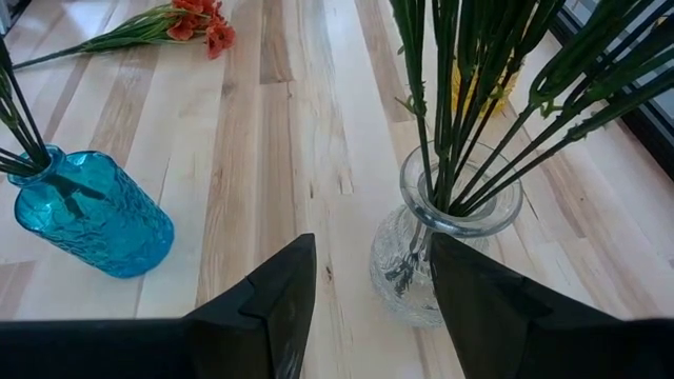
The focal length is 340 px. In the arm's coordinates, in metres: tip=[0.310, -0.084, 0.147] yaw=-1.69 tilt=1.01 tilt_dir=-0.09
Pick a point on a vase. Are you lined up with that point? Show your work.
Vase: pixel (82, 205)
Spot straight below the gripper: (366, 357)
Error right in the image ≈ -0.172 m
Error up in the image ≈ 0.066 m
Image right, in the arm's axes = (cos(yaw), sin(yaw)) = (cos(-1.69), sin(-1.69)) = (-0.119, -0.993)
Image up, in the arm's axes = (-sin(yaw), cos(yaw)) = (0.993, -0.119)
Move = error right × image right + error up × image up = -0.172 × (-0.119, -0.993) + 0.066 × (0.993, -0.119) = (0.086, 0.163) m
New position = tip + move = (0.310, -0.084) + (0.086, 0.163) = (0.396, 0.079) m
Length of the move = √(0.086² + 0.163²) = 0.184 m
Lined up (within 0.02 m)? 0.184 ≥ 0.02, so no
